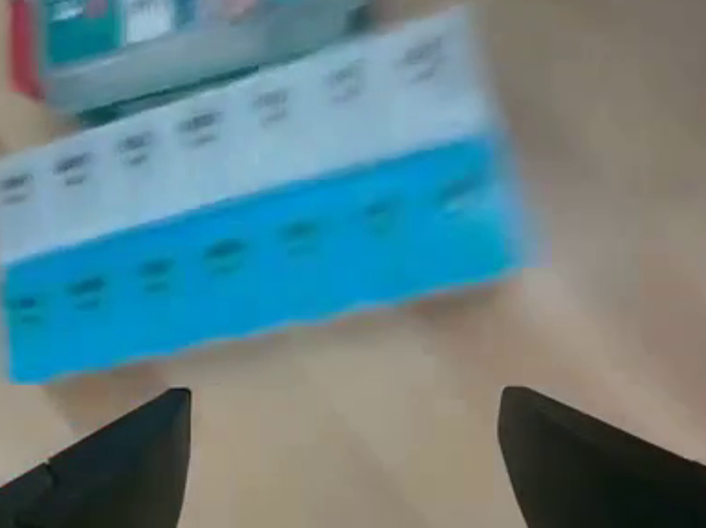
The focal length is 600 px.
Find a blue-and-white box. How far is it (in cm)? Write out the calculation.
Location: (250, 246)
Endpoints: (219, 87), (273, 329)
Span in the image = √((273 − 219)² + (329 − 87)²) = 248 px
Actual span ≈ 8.7 cm
Distance = focal length × actual span ÷ span in the image = 600 × 8.7 ÷ 248 = 21.0 cm
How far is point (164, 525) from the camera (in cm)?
8.9
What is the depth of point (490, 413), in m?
0.202
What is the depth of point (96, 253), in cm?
21.2
